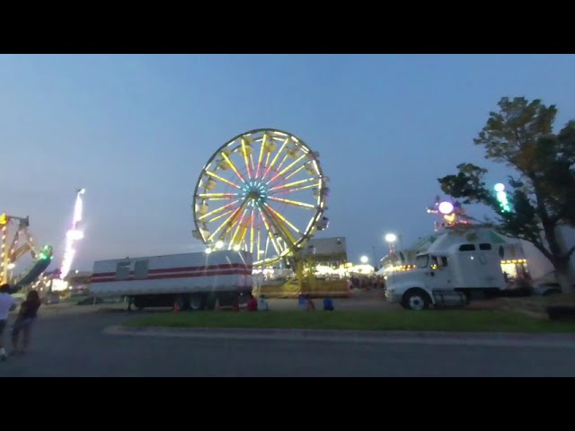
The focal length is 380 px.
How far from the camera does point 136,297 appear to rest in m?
24.4

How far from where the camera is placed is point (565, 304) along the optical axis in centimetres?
1182

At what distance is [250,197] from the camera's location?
3228 centimetres

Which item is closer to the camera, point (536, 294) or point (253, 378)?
point (253, 378)

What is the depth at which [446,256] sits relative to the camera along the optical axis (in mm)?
16719

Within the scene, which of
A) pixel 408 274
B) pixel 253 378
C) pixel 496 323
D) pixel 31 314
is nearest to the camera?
pixel 253 378

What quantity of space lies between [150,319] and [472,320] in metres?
11.2

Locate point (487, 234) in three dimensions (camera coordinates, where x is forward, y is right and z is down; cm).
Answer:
(1753, 935, 90)

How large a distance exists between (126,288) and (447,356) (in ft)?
70.5

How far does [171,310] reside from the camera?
2514cm

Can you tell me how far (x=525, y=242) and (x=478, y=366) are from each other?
26.6 m

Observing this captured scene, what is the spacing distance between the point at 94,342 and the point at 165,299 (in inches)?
535

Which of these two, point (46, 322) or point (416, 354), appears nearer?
point (416, 354)

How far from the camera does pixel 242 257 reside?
75.9 feet

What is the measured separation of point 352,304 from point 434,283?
6242 millimetres

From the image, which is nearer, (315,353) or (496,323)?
(315,353)

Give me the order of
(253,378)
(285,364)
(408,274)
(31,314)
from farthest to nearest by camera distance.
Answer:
1. (408,274)
2. (31,314)
3. (285,364)
4. (253,378)

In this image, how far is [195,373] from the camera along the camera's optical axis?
20.2 ft

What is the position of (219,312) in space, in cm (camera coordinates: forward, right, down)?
(1795, -325, 462)

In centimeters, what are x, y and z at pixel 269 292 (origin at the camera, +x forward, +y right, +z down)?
(3281, -153, 672)

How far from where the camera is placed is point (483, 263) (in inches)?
654

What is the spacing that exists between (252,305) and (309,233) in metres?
15.3

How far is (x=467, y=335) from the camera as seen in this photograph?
9.66 m
